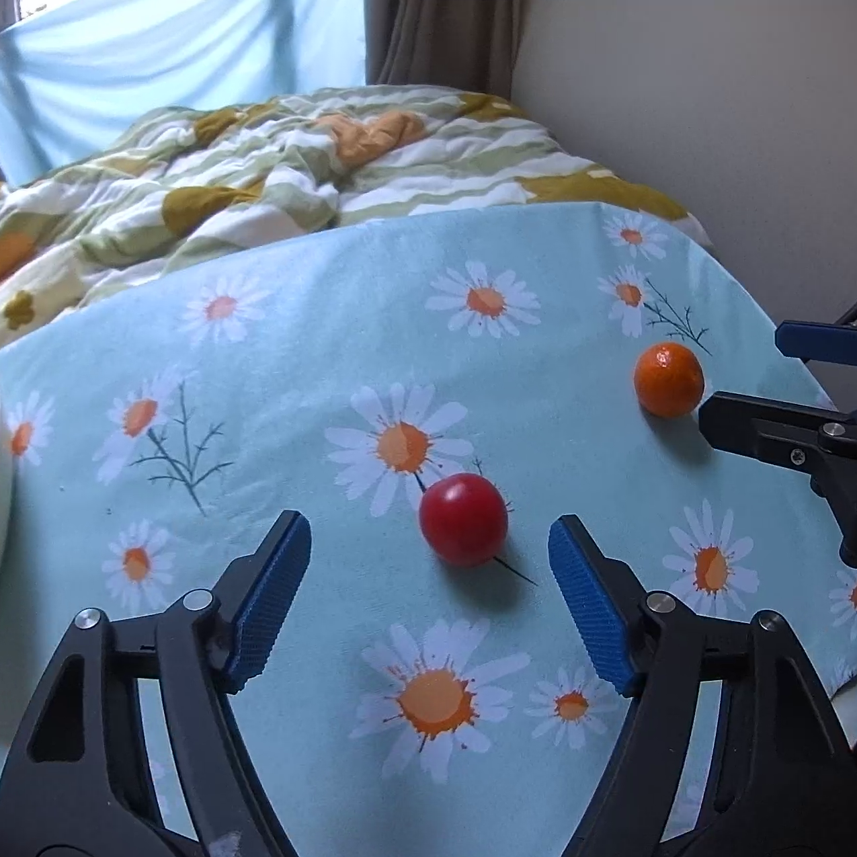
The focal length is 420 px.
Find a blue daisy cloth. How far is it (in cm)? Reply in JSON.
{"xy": [428, 720], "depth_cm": 11.7}
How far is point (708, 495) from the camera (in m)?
0.17
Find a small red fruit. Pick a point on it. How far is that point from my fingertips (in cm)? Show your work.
Where the fingertips would meet: pixel (431, 519), depth ~ 13.1 cm
Small red fruit: pixel (462, 511), depth ~ 13.5 cm
Forward = object depth - fingertip depth = 13.5 - 13.1 = 0.4 cm
Right of the fingertips ~ 1.0 cm
Down from the fingertips ~ -0.2 cm
Straight-line distance = sqrt(forward**2 + right**2 + down**2) = sqrt(0.4**2 + 1.0**2 + (-0.2)**2) = 1.1 cm
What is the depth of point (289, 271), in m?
0.22
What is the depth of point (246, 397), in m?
0.18
